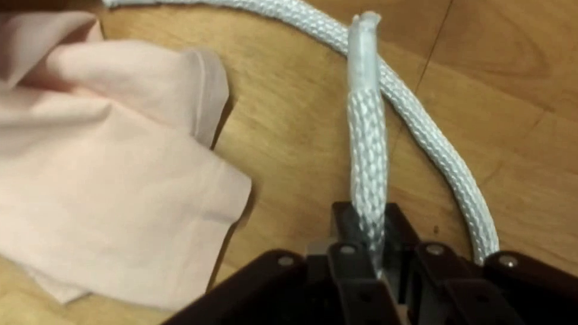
Estimate the camera's range to the peach cloth near column 114, row 163. (Unit: meters) Round it.
Answer: Around 0.21 m.
Say the depth of pixel column 489, row 49. (Unit: meters) Round it.
Answer: Around 0.26 m.
I need to know which of pixel column 31, row 150 and pixel column 575, row 147 is farther from the camera.
Answer: Pixel column 575, row 147.
Quick one: depth of pixel column 316, row 97 in meters? Round it.
Answer: Around 0.25 m.
Quick one: depth of pixel column 217, row 152 in meters? Round it.
Answer: Around 0.24 m.
In this picture, how far from the camera is pixel column 544, row 56 in meters? Round it.
Answer: Around 0.26 m.
Is pixel column 254, row 30 in excess of 0.49 m from the lens? Yes or no?
Answer: No.
